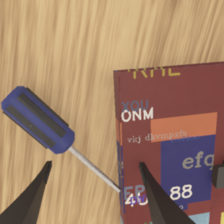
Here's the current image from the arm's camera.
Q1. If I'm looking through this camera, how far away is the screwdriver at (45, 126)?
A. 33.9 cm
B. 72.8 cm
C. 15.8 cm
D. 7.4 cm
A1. C

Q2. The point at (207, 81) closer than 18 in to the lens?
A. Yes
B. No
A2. A

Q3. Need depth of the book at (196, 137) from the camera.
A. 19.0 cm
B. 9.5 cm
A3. A

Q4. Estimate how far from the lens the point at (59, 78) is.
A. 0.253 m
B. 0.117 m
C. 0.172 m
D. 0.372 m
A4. C

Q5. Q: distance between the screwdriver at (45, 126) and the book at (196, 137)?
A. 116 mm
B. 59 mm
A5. A

